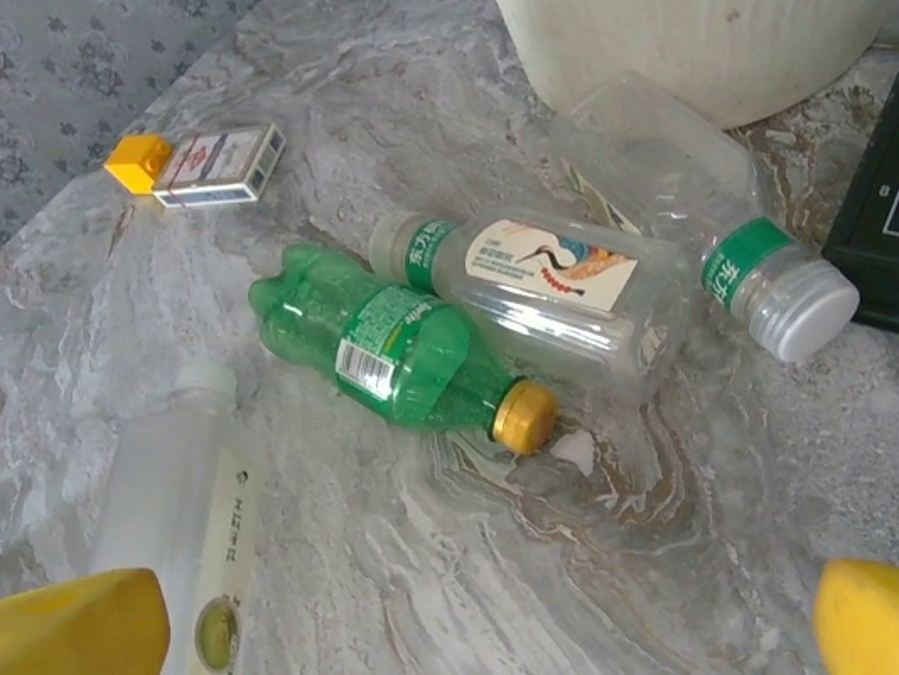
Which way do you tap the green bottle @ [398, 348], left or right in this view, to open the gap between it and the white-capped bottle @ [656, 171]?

left

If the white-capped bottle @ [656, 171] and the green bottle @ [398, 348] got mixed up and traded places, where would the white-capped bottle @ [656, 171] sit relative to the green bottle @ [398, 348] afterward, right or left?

left

